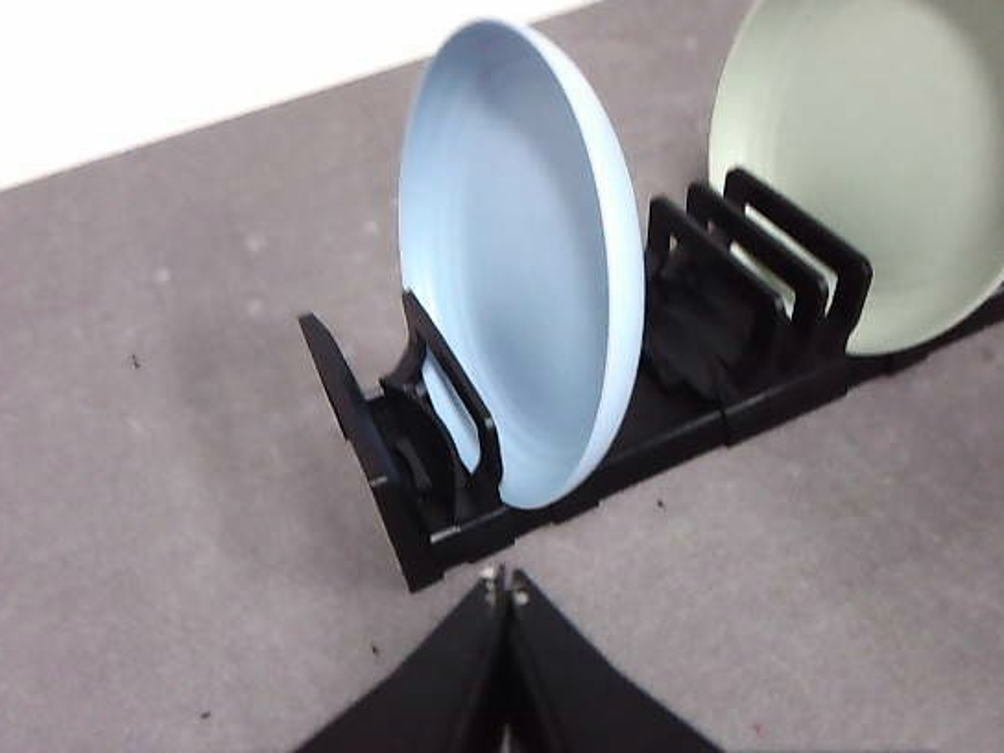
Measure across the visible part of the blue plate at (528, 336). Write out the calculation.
True size ≈ 18.6 cm
Edge pixels: (501, 23), (542, 506)
Size in pixels = √((542 - 501)² + (506 - 23)²) = 485 px
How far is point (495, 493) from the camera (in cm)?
37.2
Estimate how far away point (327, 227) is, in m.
0.57
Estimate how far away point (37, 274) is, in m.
0.58
